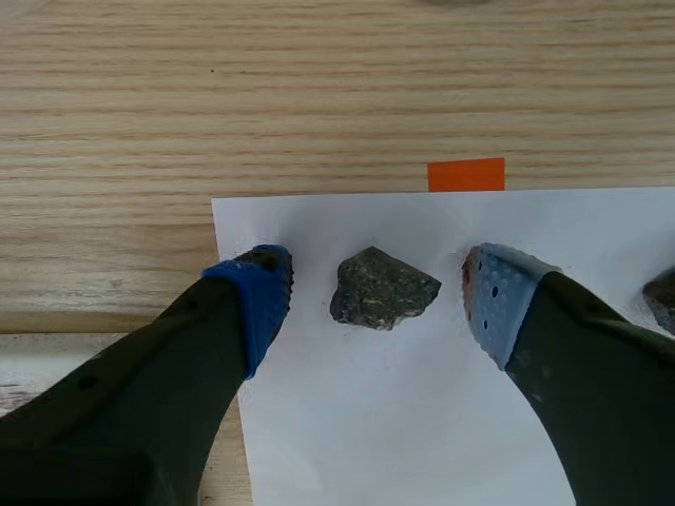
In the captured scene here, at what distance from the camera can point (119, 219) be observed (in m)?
0.117

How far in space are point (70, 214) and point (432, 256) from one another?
10.3cm

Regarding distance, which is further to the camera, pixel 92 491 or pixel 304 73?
pixel 304 73

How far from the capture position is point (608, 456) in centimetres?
7.8

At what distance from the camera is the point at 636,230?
0.114 meters

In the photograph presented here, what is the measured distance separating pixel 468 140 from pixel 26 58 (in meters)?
0.113

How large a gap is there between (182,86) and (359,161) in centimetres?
4.8

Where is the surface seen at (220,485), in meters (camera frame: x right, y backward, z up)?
(-0.044, -0.151, -0.083)

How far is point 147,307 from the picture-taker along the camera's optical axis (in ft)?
0.414

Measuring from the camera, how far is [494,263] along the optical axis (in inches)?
4.40

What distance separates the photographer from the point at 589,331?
0.080 metres

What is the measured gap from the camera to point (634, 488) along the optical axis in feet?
0.239

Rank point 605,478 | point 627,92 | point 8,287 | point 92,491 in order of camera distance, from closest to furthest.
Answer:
point 92,491, point 605,478, point 627,92, point 8,287

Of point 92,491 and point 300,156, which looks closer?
point 92,491

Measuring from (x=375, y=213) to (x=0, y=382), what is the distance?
118 mm

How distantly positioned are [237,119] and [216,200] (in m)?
0.023

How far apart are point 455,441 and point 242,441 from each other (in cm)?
7.4

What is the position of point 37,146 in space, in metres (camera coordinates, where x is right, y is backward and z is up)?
(-0.081, -0.110, 0.031)

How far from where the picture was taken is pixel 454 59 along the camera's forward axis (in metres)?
0.100

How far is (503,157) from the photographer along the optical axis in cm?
10.8

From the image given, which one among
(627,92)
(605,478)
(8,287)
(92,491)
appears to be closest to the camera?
(92,491)

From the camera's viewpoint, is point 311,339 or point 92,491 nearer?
point 92,491

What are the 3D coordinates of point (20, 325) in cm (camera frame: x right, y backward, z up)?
(-10.1, -13.0, -2.0)
